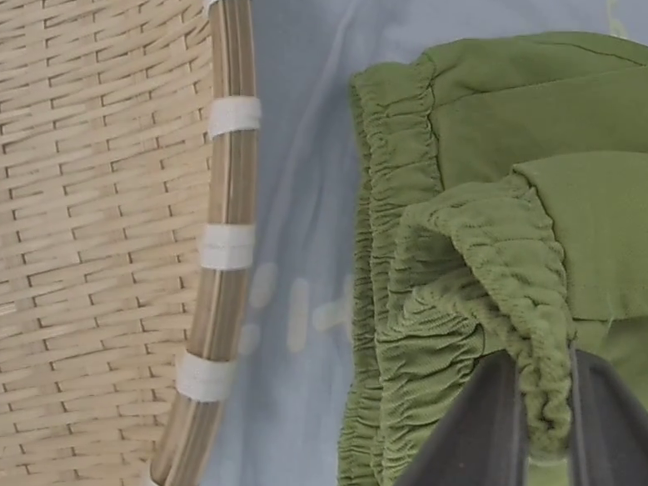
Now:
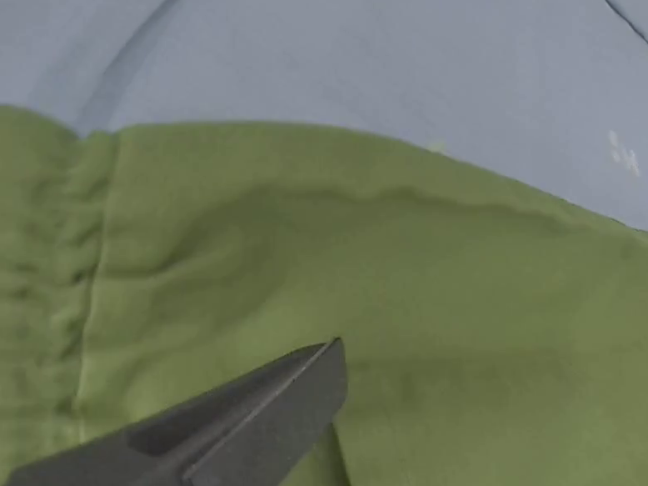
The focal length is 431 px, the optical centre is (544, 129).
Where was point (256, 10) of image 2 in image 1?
out of view
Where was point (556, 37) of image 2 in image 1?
out of view
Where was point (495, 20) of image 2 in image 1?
out of view
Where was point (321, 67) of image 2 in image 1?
out of view
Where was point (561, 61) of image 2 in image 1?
out of view
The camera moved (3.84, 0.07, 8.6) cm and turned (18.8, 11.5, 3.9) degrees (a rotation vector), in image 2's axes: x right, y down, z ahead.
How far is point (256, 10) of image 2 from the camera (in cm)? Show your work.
In image 1: out of view, so can't triangulate
Depth ≈ 15.4 cm
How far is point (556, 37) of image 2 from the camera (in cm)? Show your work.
In image 1: out of view, so can't triangulate
Depth ≈ 35.6 cm
